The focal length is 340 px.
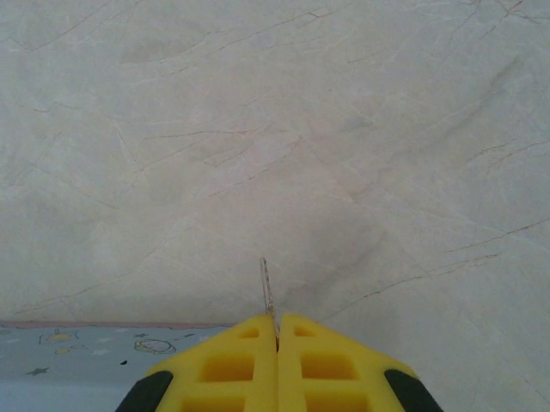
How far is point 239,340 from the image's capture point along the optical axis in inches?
2.99

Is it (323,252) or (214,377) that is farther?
(323,252)

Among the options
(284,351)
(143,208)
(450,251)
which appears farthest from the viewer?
(143,208)

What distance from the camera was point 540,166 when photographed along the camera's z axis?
14.3cm

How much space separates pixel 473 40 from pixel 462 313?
123 millimetres

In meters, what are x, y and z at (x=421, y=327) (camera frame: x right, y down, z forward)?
(0.066, 0.052, 0.146)

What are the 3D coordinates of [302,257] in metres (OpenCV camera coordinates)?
(0.015, 0.023, 0.158)

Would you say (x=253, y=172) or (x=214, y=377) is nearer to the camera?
(x=214, y=377)

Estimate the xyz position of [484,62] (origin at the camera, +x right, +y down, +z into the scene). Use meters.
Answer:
(0.096, -0.066, 0.151)

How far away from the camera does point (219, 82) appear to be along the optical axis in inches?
6.87

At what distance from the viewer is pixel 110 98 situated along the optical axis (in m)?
0.19

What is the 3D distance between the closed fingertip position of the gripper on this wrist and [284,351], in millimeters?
23

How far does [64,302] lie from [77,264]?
21mm

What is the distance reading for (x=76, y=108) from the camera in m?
0.19

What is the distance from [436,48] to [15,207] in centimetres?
23.8

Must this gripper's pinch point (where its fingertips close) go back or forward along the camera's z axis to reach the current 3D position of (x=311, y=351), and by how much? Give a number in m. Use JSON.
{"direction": "back", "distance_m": 0.021}

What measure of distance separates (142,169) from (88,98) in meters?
0.06

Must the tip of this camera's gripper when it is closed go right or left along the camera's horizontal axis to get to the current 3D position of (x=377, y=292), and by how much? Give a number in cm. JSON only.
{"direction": "right", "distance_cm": 4.6}

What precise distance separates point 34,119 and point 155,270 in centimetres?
11.7

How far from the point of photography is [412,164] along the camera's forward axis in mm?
153

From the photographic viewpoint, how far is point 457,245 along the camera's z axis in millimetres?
146

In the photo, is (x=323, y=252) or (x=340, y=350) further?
(x=323, y=252)

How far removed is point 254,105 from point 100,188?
94 mm

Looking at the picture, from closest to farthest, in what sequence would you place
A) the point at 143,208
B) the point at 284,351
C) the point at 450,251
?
1. the point at 284,351
2. the point at 450,251
3. the point at 143,208

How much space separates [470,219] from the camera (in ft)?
0.48

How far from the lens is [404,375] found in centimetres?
6.1

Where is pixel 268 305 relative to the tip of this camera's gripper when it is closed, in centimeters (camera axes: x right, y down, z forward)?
(-0.3, 1.1, 6.6)
